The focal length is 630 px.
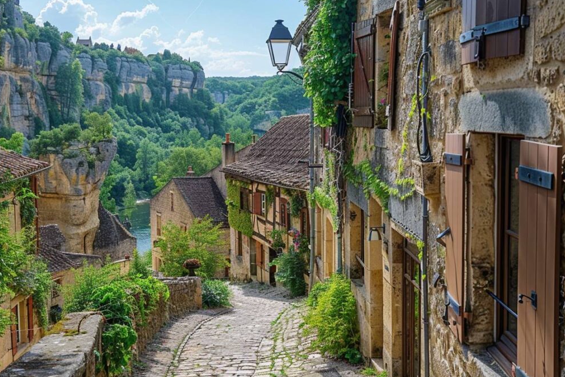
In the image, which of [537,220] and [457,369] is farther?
[457,369]

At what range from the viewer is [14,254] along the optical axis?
220 inches

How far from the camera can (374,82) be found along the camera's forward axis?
7155mm

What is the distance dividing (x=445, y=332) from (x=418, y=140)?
1.50m

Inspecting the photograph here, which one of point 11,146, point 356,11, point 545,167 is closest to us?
point 545,167

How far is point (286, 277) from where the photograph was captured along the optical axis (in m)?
16.7

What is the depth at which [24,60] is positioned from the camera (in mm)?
53127

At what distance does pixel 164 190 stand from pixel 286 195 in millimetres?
14440

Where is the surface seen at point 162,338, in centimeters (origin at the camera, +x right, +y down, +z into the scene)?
(-218, 272, 1126)

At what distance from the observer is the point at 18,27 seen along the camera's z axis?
5469cm

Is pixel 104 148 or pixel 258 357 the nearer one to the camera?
pixel 258 357

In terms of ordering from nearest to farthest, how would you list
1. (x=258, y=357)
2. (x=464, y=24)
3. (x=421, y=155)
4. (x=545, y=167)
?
(x=545, y=167) → (x=464, y=24) → (x=421, y=155) → (x=258, y=357)

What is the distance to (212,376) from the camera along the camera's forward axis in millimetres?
8749

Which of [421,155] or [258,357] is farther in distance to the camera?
[258,357]

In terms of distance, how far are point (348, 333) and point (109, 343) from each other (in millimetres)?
3176

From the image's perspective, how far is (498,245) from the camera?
12.6ft

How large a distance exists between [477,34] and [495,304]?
1.65 meters

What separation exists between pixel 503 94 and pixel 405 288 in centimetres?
350

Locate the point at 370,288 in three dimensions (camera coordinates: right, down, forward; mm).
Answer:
(1047, 1191, 7495)

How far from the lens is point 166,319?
1260cm

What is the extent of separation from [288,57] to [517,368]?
8.95 meters

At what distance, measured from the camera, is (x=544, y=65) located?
9.53ft

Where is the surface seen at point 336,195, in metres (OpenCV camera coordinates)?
(0.84, 0.12, 9.87)
